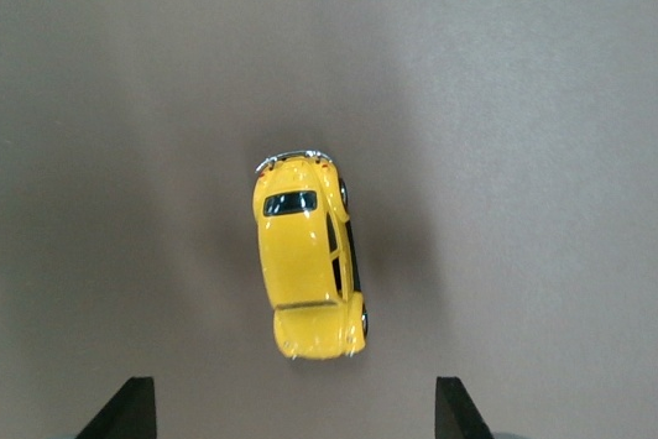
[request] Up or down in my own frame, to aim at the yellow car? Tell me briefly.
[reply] Move the hand up.
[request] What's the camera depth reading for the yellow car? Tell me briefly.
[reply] Its depth is about 219 mm.
